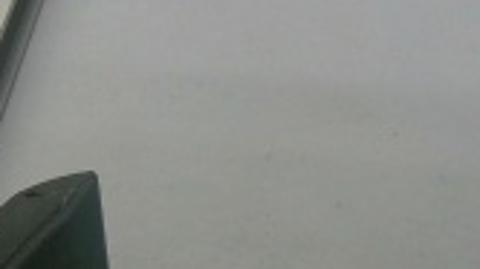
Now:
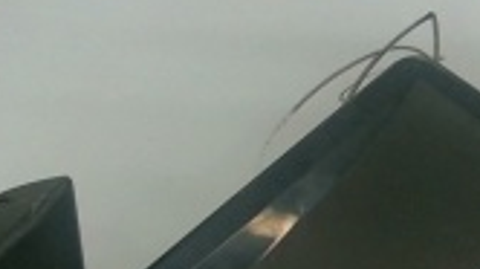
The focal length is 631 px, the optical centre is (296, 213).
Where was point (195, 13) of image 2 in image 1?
out of view
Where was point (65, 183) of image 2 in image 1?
on the gripper
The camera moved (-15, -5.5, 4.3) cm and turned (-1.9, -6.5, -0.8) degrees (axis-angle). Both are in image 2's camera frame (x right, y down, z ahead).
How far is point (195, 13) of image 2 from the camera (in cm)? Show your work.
Match in image 1: out of view, so can't triangulate
Estimated depth ~ 17.1 cm
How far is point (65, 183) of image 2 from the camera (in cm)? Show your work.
Match in image 1: it moves with the camera, so can't triangulate
Estimated depth ~ 8.9 cm
